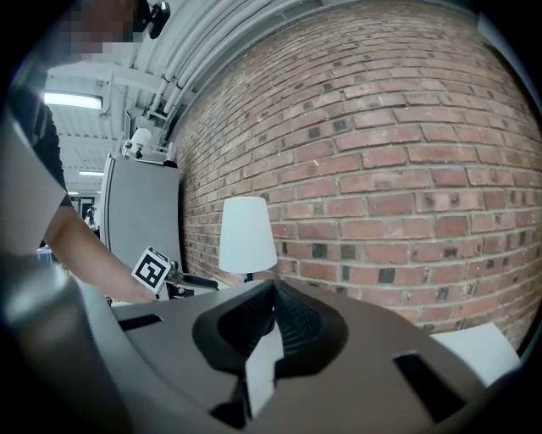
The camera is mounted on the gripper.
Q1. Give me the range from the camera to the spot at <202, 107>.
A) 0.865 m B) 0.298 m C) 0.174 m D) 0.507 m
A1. A

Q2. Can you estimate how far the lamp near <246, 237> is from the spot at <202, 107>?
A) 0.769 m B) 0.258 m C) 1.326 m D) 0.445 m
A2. C

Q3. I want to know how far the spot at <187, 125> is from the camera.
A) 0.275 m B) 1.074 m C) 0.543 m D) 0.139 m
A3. B

